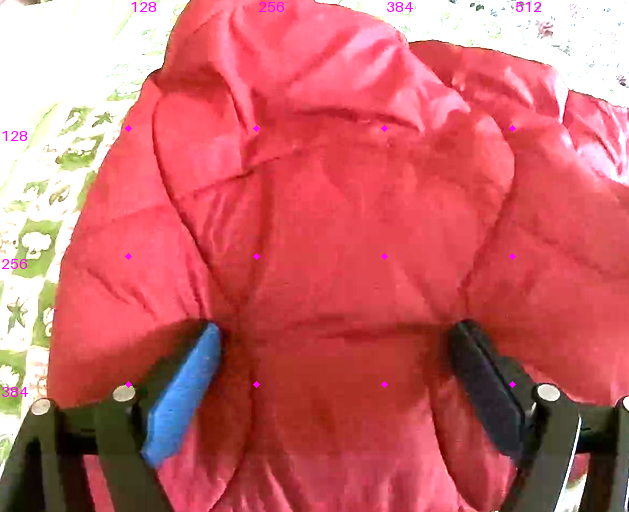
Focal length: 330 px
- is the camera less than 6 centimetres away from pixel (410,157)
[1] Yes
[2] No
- 2
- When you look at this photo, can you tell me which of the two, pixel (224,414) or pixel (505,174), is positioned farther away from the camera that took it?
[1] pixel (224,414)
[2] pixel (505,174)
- 2
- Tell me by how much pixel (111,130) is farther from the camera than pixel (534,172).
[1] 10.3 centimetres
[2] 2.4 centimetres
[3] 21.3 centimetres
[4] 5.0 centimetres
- 1
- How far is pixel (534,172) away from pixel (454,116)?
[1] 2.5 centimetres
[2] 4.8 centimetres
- 2
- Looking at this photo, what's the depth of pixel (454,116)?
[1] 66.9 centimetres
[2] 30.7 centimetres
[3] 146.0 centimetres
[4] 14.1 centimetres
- 4
